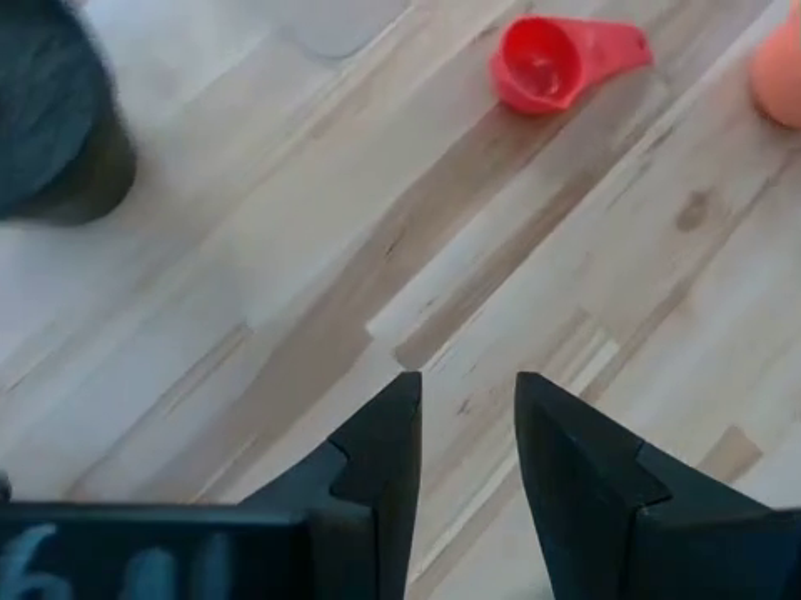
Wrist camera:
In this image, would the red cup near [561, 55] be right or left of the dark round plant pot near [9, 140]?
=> right
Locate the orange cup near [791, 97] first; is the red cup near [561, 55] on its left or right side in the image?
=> left
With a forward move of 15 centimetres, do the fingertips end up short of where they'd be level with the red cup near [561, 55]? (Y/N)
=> Y
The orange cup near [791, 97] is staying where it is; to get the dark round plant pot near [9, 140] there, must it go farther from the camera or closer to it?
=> farther
